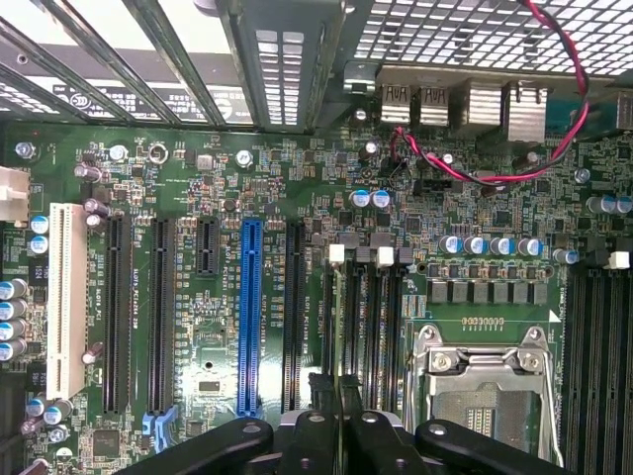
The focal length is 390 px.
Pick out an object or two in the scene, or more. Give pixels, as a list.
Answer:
- ram (339,336)

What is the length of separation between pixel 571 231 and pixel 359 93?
130mm

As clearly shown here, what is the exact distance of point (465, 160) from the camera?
193mm

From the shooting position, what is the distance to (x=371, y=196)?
0.606 feet

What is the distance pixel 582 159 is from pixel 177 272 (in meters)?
0.21

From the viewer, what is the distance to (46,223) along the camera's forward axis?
6.79 inches

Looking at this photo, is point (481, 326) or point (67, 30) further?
point (481, 326)

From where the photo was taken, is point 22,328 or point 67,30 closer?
point 67,30

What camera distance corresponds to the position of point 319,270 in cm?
18.9

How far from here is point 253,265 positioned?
18.2 cm

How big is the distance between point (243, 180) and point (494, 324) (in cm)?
14.3

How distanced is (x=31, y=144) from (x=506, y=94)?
0.21 meters

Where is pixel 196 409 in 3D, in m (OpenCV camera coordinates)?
(-0.057, 0.080, 0.186)

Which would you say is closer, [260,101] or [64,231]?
[260,101]

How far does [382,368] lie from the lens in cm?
19.0

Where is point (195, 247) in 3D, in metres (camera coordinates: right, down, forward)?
(-0.057, 0.003, 0.185)

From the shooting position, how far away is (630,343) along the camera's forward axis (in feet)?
0.65

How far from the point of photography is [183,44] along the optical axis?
103 millimetres
